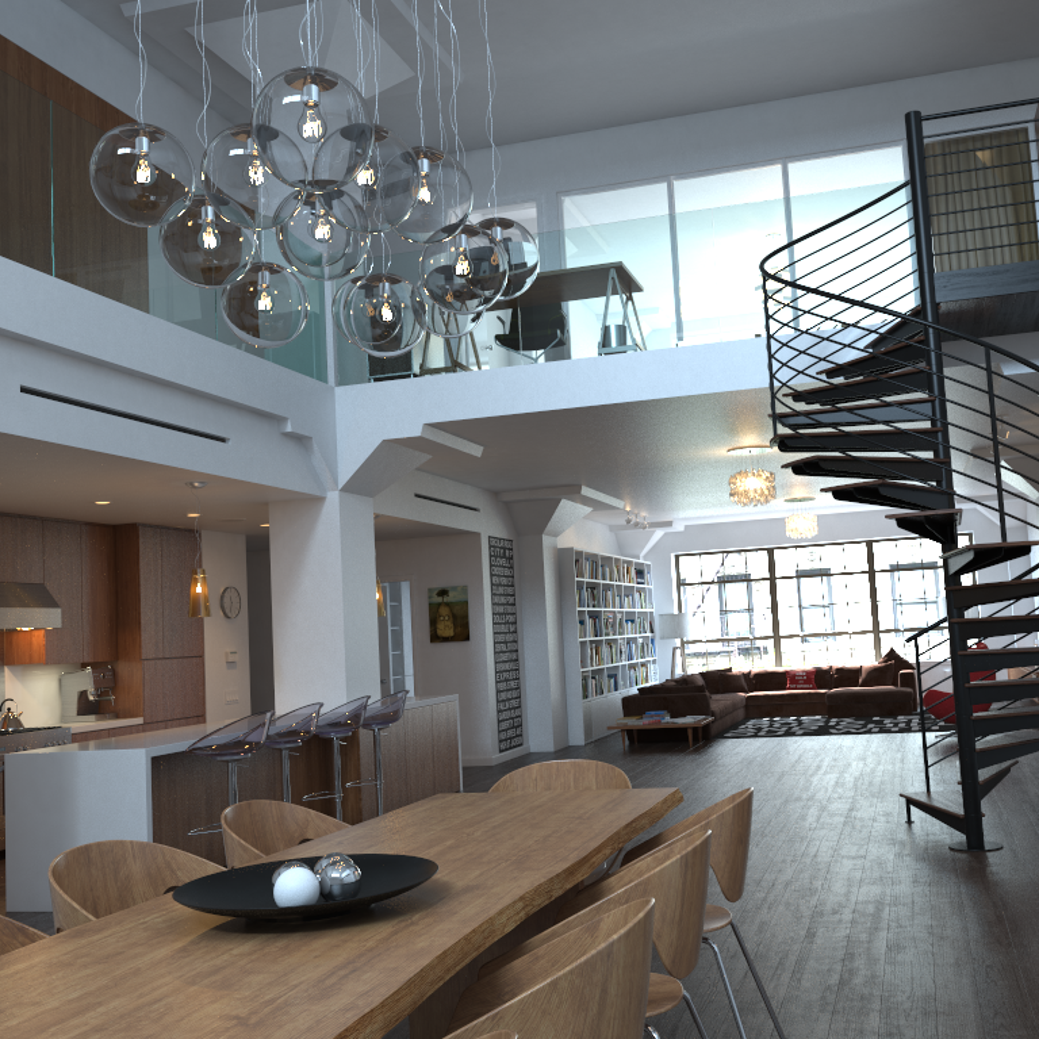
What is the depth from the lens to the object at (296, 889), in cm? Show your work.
Edge pixels: (273, 889), (320, 889)
Physical size across the view ≈ 10.5 cm
Apparent size = 320 - 273 = 47 px
Focal length ≈ 1200 px
Depth = focal length * physical size / apparent size = 1200 * 10.5 / 47 = 268.1 cm
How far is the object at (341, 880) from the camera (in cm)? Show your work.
Edge pixels: (316, 874), (361, 874)
Physical size across the view ≈ 10.2 cm
Apparent size = 361 - 316 = 45 px
Depth = focal length * physical size / apparent size = 1200 * 10.2 / 45 = 272.0 cm
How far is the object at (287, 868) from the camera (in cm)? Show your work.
Edge pixels: (271, 880), (308, 866)
Physical size across the view ≈ 9.3 cm
Apparent size = sqrt((308 - 271)^2 + (880 - 866)^2) = 40 px
Depth = focal length * physical size / apparent size = 1200 * 9.3 / 40 = 279.0 cm
